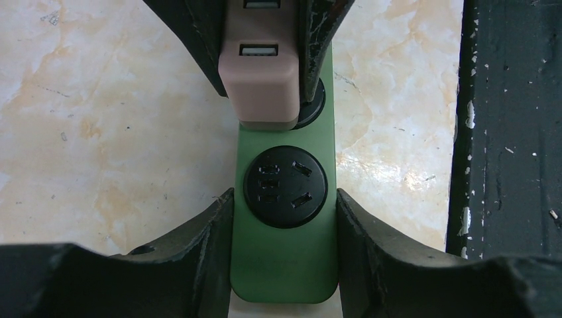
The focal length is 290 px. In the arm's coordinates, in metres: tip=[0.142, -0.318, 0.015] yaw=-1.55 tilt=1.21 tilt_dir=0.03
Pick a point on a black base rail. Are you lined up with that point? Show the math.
Black base rail: pixel (510, 126)
Spot straight below the gripper: (285, 196)
Gap right in the picture ~ 0.133 m
Gap up in the picture ~ 0.042 m
Picture right, in the arm's axes = (cos(yaw), sin(yaw)) = (cos(-1.55), sin(-1.55)) = (0.021, -1.000)
Picture up, in the arm's axes = (-sin(yaw), cos(yaw)) = (1.000, 0.021)
Move = gap right * picture right + gap up * picture up = 0.133 * (0.021, -1.000) + 0.042 * (1.000, 0.021) = (0.045, -0.132) m
New position = tip + move = (0.142, -0.318) + (0.045, -0.132) = (0.187, -0.450) m
Length of the move = sqrt(0.045**2 + (-0.132)**2) = 0.139 m
Lined up (within 0.02 m)? 0.139 >= 0.02, so no
